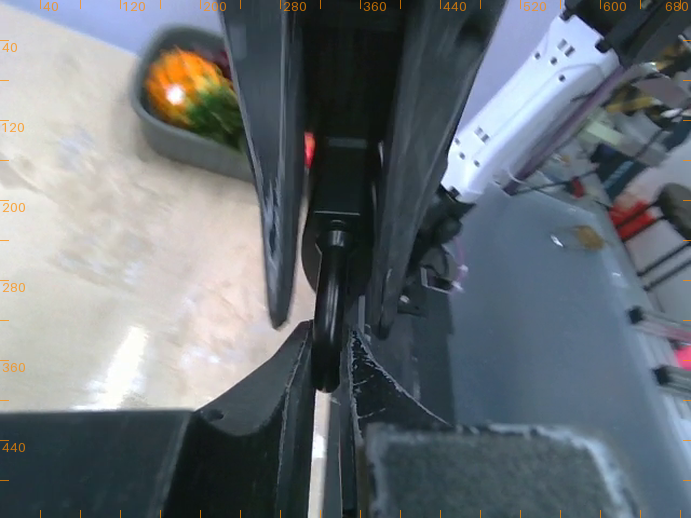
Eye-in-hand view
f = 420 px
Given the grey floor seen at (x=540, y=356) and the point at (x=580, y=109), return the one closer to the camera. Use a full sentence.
Of the grey floor seen at (x=540, y=356) and the point at (x=580, y=109), the camera is closer to the grey floor seen at (x=540, y=356).

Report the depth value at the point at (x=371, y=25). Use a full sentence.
Measured from the camera, the point at (x=371, y=25) is 12.0 centimeters away.

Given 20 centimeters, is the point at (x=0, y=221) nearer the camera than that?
No

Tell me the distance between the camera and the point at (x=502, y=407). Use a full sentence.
From the look of it, the point at (x=502, y=407) is 51.5 centimeters from the camera.

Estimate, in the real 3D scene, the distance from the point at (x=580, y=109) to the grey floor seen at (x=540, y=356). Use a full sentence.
In the real scene, the point at (x=580, y=109) and the grey floor seen at (x=540, y=356) are separated by 43.3 centimeters, point to point.

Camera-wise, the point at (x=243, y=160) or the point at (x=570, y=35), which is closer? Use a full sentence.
From the camera's viewpoint, the closer of the point at (x=243, y=160) and the point at (x=570, y=35) is the point at (x=570, y=35).

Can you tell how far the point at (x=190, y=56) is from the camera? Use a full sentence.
The picture puts the point at (x=190, y=56) at a depth of 51.1 centimeters.

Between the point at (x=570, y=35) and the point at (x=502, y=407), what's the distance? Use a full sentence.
Between the point at (x=570, y=35) and the point at (x=502, y=407), the distance is 41.0 centimeters.

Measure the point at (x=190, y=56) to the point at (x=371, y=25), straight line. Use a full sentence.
The point at (x=190, y=56) and the point at (x=371, y=25) sit about 47.7 centimeters from each other.

